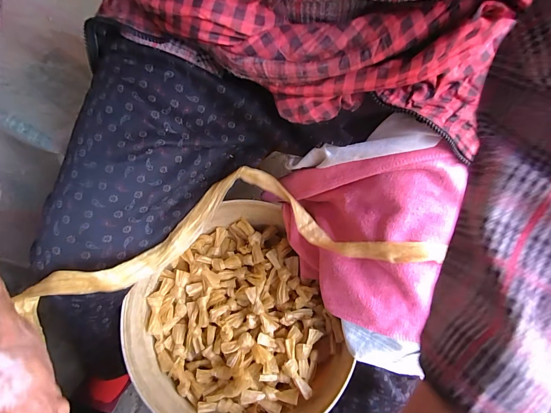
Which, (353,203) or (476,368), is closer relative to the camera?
(476,368)

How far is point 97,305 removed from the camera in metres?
0.342

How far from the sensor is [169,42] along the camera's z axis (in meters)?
0.320

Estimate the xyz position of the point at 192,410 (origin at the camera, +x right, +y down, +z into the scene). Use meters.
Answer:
(-0.110, 0.270, 0.400)

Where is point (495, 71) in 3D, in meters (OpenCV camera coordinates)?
(0.145, -0.088, 0.225)

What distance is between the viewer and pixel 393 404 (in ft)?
1.396

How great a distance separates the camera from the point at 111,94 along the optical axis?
0.315 m

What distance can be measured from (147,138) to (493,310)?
0.301 m

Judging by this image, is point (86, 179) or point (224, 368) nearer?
point (86, 179)

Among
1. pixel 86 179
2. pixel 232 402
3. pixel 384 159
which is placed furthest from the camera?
pixel 232 402

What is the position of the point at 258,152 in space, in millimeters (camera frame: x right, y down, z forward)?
(-21, -62, 384)

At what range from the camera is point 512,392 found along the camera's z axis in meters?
0.154

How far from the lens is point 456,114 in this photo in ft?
1.023

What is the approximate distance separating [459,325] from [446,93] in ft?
0.740

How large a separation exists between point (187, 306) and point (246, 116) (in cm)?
28.5

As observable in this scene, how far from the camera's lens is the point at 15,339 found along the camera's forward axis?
19.0cm

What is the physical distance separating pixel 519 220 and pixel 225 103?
0.265 m

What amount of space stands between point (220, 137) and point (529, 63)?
0.254 metres

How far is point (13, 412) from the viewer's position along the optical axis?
0.171 metres

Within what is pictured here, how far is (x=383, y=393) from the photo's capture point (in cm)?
40.7

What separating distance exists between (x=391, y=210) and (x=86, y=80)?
1.745 feet

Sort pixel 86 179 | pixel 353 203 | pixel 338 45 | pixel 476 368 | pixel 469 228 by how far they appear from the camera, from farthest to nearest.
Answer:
1. pixel 353 203
2. pixel 86 179
3. pixel 338 45
4. pixel 469 228
5. pixel 476 368

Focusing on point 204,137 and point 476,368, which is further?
point 204,137
